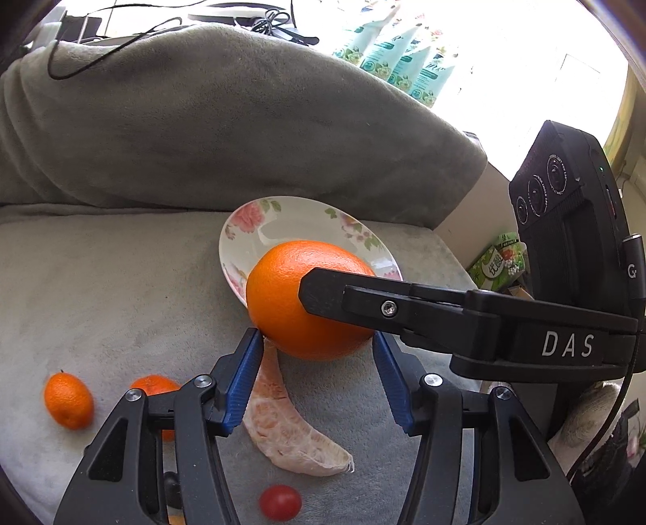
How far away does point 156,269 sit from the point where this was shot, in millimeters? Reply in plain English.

The camera is 180 millimeters from point 156,269.

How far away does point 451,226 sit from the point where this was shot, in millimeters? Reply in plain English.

The camera is 490 millimeters from point 451,226.

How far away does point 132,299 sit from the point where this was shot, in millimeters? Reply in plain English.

The camera is 154 millimeters from point 132,299.

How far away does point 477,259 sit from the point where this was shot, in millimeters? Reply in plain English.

The camera is 680 millimeters from point 477,259.

